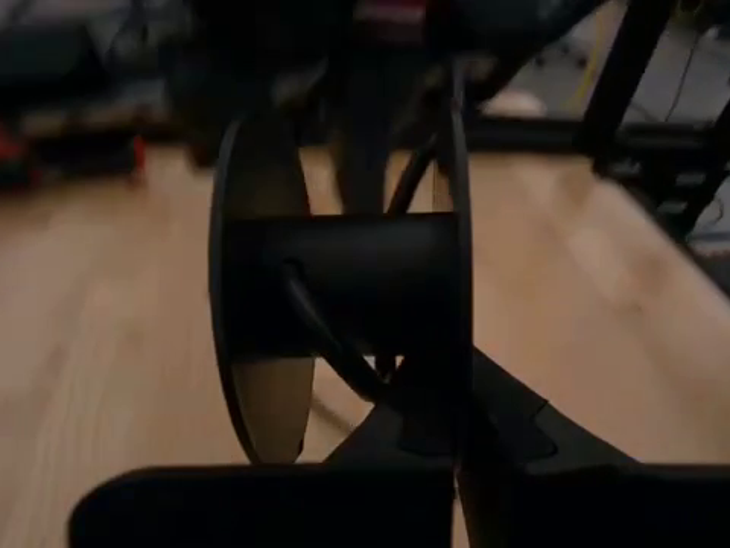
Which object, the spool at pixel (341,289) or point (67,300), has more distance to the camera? Of the spool at pixel (341,289) and point (67,300), the one sitting further away is point (67,300).
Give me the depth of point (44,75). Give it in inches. Point (44,75) lies at roughly 6 in from the camera.
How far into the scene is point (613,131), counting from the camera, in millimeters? The distance from the camera to point (613,131) is 566 mm.
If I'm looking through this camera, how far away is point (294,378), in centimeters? From the lens, point (294,378) is about 13 cm away.
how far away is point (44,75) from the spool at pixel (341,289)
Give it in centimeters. The estimated distance from point (44,75) to the spool at pixel (341,289) is 11 cm.
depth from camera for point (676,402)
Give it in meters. The distance from the camera to point (676,402) is 0.32 m.
